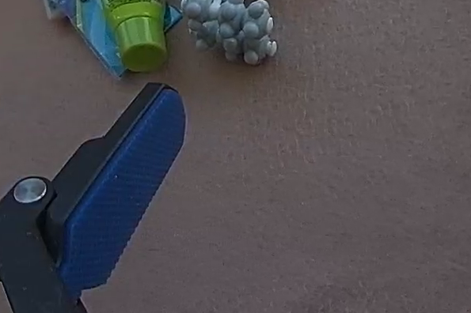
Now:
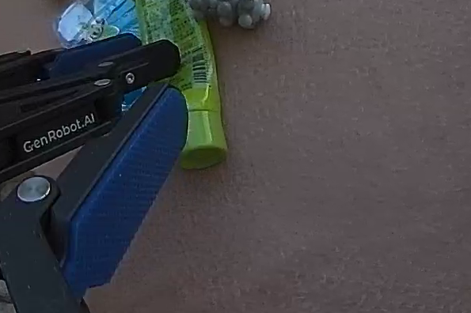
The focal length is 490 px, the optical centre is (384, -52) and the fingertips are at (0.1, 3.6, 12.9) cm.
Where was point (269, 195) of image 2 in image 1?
[292, 231]
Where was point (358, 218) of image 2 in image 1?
[382, 254]
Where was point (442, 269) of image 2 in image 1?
[466, 302]
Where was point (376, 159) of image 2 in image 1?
[400, 196]
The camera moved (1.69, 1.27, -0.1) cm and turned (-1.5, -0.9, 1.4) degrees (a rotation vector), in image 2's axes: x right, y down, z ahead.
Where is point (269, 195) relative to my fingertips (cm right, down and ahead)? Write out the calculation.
Same point in image 1: (292, 231)
Lens distortion: large, but it mostly cancels out here
Corrected for the turn = (292, 231) rotated by (1.5, 0.9, -1.4) degrees = (308, 215)
Shift in x = 308 - 269 = 39 px
Pixels from centre = 308 - 384 = -76 px
Depth = (focal length × move right - pixels from centre × move ahead) / shift = (490 × 1.69 - (-76) × (-0.1)) / 39 = (828.1 - 7.6) / 39 = 820.5 / 39 = 21.0 cm
Right of the camera ≈ -5.6 cm
Down from the camera ≈ 12.0 cm
Offset = (right, down, depth) - fingertips = (-5.6, 12.0, 21.0) - (0.1, 3.6, 12.9) = (-5.7, 8.4, 8.1) cm
Between the fingers? no
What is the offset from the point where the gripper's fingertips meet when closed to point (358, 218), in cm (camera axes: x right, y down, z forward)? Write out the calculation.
Same point in image 1: (382, 254)
Lens distortion: too large to triangulate
Estimated depth ≈ 19.2 cm
Right of the camera ≈ -1.2 cm
Down from the camera ≈ 11.9 cm
Offset = (right, down, depth) - fingertips = (-1.2, 11.9, 19.2) - (0.1, 3.6, 12.9) = (-1.3, 8.3, 6.3) cm
Between the fingers? no
